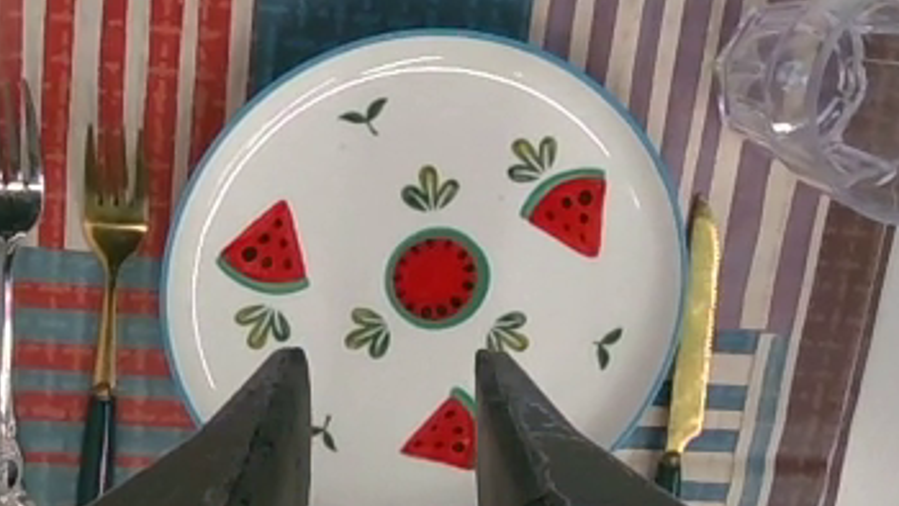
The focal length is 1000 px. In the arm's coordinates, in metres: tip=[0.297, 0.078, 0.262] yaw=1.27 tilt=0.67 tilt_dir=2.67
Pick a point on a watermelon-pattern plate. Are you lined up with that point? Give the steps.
Watermelon-pattern plate: pixel (427, 201)
Going straight down, the gripper lands at: (314, 162)
Gap right in the picture ≈ 0.043 m
Gap up in the picture ≈ -0.017 m
Picture right, in the arm's axes = (cos(yaw), sin(yaw)) = (cos(1.27), sin(1.27)) = (0.296, 0.955)
Picture up, in the arm's axes = (-sin(yaw), cos(yaw)) = (-0.955, 0.296)
Move = gap right · picture right + gap up · picture up = 0.043 · (0.296, 0.955) + (-0.017) · (-0.955, 0.296) = (0.029, 0.036) m
Goal = tip + move = (0.297, 0.078) + (0.029, 0.036) = (0.326, 0.114) m
Length of the move = √(0.029² + 0.036²) = 0.046 m
Lined up (within 0.02 m)? 0.046 ≥ 0.02, so no
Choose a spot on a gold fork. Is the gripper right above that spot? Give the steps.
Gold fork: pixel (114, 201)
Going straight down, the gripper lands at: (314, 162)
Gap right in the picture ≈ -0.076 m
Gap up in the picture ≈ -0.013 m
Picture right, in the arm's axes = (cos(yaw), sin(yaw)) = (cos(1.27), sin(1.27)) = (0.296, 0.955)
Picture up, in the arm's axes = (-sin(yaw), cos(yaw)) = (-0.955, 0.296)
Move = gap right · picture right + gap up · picture up = -0.076 · (0.296, 0.955) + (-0.013) · (-0.955, 0.296) = (-0.010, -0.076) m
Goal = tip + move = (0.297, 0.078) + (-0.010, -0.076) = (0.287, 0.002) m
Length of the move = √((-0.010)² + (-0.076)²) = 0.077 m
Lined up (within 0.02 m)? 0.077 ≥ 0.02, so no
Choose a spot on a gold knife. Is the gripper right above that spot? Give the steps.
Gold knife: pixel (689, 381)
Going straight down, the gripper lands at: (314, 162)
Gap right in the picture ≈ 0.159 m
Gap up in the picture ≈ -0.099 m
Picture right, in the arm's axes = (cos(yaw), sin(yaw)) = (cos(1.27), sin(1.27)) = (0.296, 0.955)
Picture up, in the arm's axes = (-sin(yaw), cos(yaw)) = (-0.955, 0.296)
Move = gap right · picture right + gap up · picture up = 0.159 · (0.296, 0.955) + (-0.099) · (-0.955, 0.296) = (0.142, 0.123) m
Goal = tip + move = (0.297, 0.078) + (0.142, 0.123) = (0.439, 0.201) m
Length of the move = √(0.142² + 0.123²) = 0.188 m
Lined up (within 0.02 m)? 0.188 ≥ 0.02, so no
